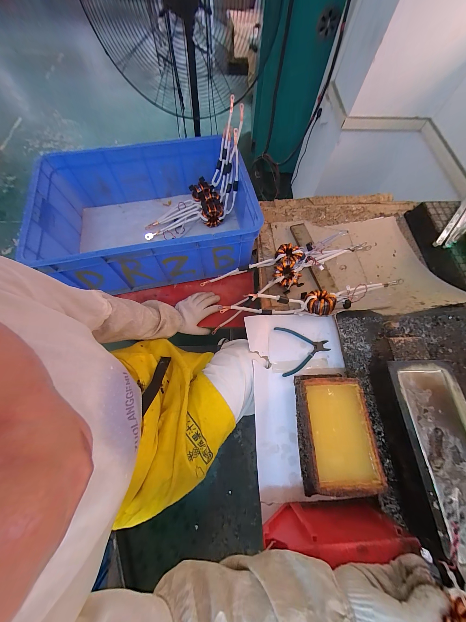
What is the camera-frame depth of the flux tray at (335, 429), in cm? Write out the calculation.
Edges: (341, 375), (341, 498)
True size parallel to the image plane ≈ 26.1 cm
Apparent size = 498 − 375 = 123 px
Focal length ≈ 210 px
Distance from the camera = focal length × true size / apparent size = 210 × 26.1 / 123 = 44.6 cm
